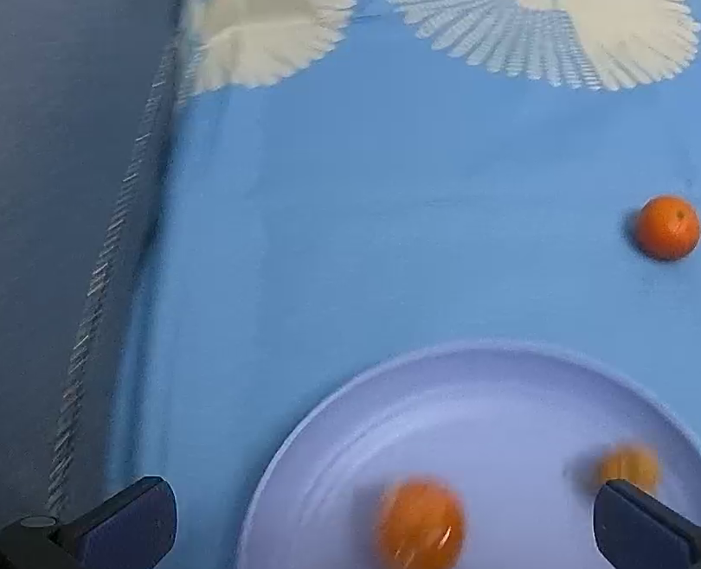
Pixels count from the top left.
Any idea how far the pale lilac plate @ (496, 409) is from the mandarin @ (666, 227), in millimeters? roughly 156 mm
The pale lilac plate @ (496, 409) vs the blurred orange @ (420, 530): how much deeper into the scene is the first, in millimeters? roughly 56 mm
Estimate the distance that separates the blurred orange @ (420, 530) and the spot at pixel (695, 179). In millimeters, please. roughly 306 mm
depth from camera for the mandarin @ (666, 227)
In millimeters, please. roughly 334 mm
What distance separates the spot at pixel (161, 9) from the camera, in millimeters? roughly 418 mm
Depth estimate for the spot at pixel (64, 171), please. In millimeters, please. roughly 275 mm
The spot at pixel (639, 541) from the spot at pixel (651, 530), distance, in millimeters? roughly 6 mm
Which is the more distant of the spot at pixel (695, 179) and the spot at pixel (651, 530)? the spot at pixel (695, 179)
